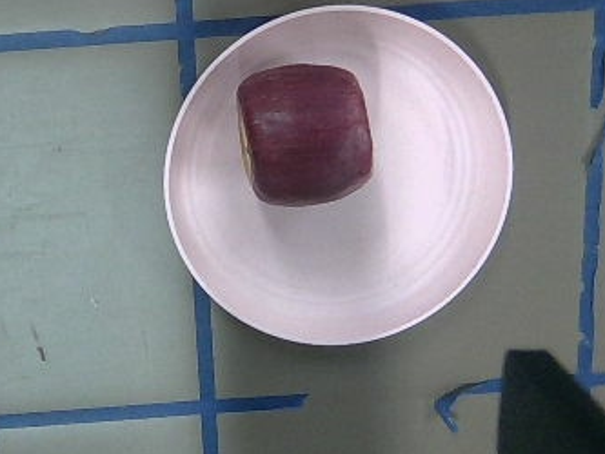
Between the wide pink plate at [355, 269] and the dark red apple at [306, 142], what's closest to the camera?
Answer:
The dark red apple
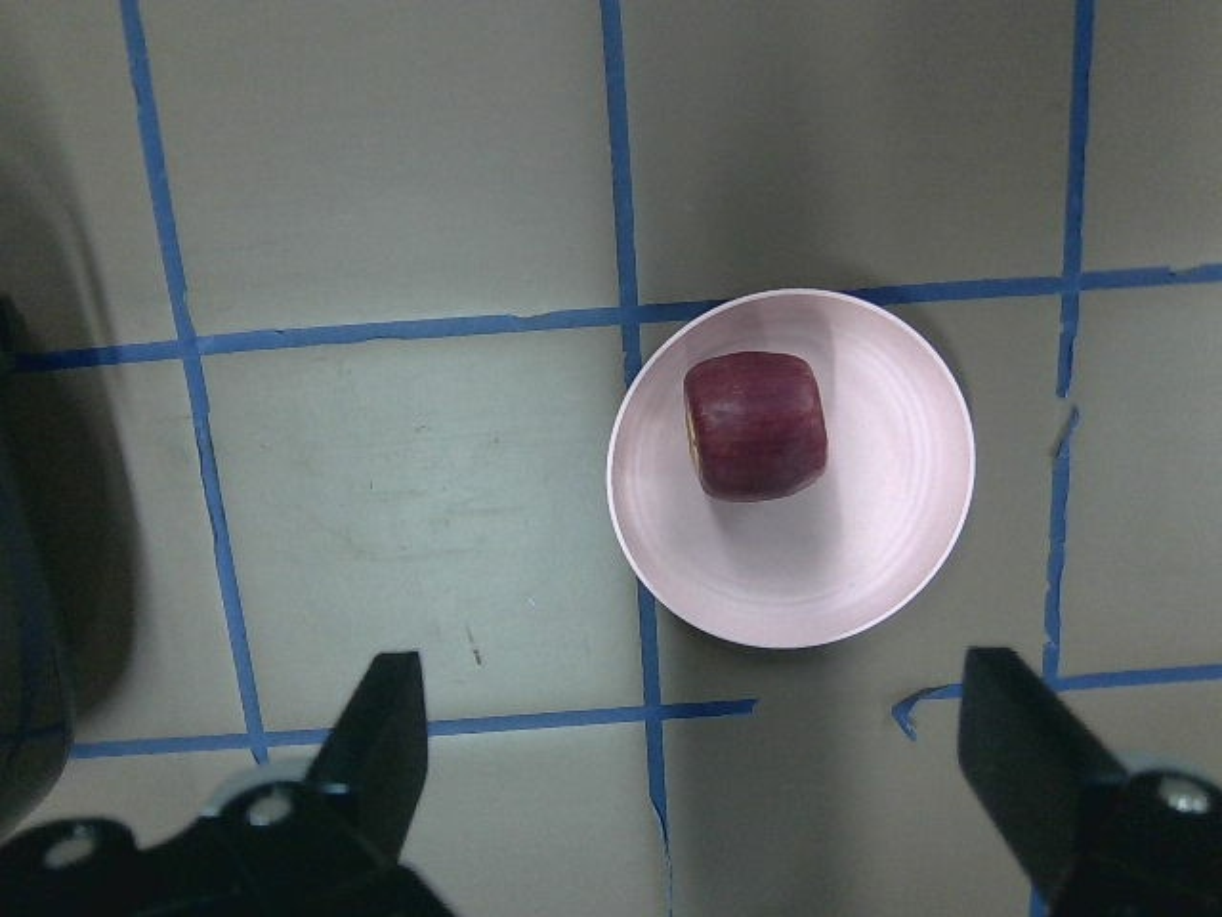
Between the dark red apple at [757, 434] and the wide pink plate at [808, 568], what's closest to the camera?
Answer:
The dark red apple
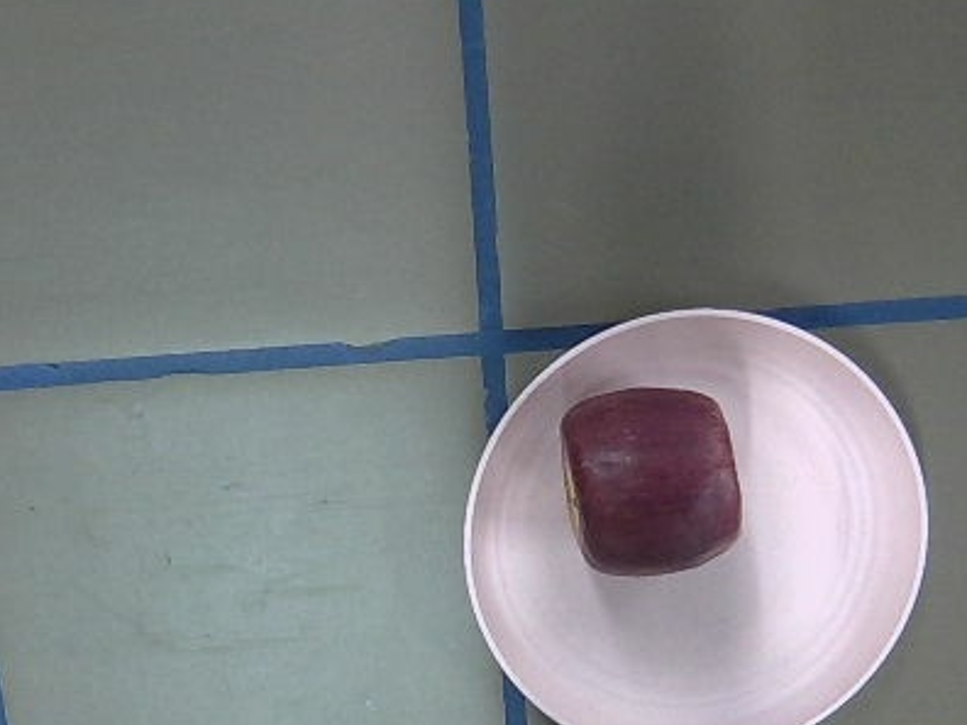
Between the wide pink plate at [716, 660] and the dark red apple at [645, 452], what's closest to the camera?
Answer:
The dark red apple
